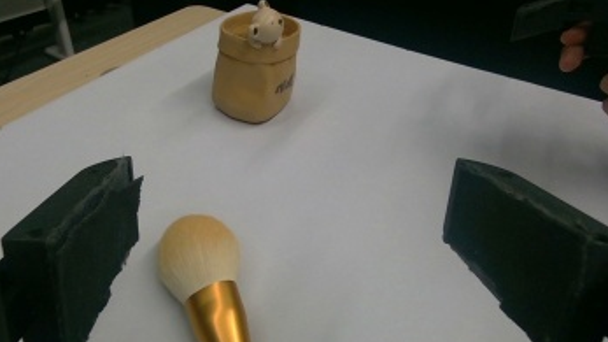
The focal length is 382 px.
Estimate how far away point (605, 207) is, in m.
0.304
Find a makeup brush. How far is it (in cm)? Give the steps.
Location: (204, 288)
Opposite edges: (173, 294), (238, 286)
Apparent size = √((238 − 173)² + (294 − 286)²) = 65 px
Physical size ≈ 3.5 cm
Distance from the camera = focal length × physical size ÷ apparent size = 382 × 3.5 ÷ 65 = 20.6 cm
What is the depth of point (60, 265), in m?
0.060
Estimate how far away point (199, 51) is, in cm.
45.5
